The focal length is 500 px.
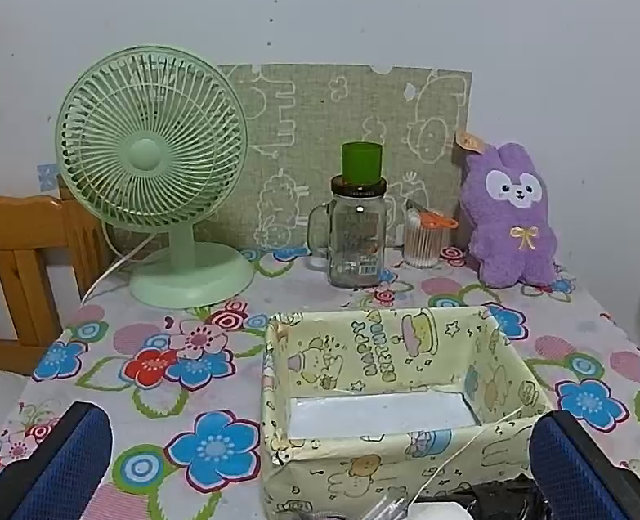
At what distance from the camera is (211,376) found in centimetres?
49.3

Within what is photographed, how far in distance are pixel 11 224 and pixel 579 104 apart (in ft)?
3.121

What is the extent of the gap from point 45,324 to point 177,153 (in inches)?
19.80

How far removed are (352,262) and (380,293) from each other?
5.6 centimetres

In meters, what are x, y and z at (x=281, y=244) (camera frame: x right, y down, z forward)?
(-0.061, -0.024, 0.795)

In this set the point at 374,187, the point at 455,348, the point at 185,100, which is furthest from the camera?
the point at 374,187

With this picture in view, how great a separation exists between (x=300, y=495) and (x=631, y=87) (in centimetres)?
81.5

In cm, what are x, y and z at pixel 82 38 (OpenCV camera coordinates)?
(-35.3, -33.1, 63.6)

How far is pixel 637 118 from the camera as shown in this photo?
729 millimetres

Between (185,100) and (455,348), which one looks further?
(185,100)

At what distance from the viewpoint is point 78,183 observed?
51.7 cm

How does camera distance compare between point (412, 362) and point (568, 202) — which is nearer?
point (412, 362)

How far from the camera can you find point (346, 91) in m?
0.702

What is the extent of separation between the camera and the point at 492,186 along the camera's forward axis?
2.240 feet

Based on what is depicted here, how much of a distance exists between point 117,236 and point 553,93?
73.6 cm

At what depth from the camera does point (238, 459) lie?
39.4cm

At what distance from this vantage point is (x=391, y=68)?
690 mm

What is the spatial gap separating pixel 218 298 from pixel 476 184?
1.294 feet

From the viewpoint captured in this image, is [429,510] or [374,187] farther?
[374,187]

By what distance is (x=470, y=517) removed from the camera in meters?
0.262

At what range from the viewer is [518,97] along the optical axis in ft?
2.342

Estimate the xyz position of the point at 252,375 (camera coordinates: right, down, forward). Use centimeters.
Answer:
(-6.8, 11.7, 49.7)

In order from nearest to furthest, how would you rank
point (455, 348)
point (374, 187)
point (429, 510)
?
point (429, 510)
point (455, 348)
point (374, 187)
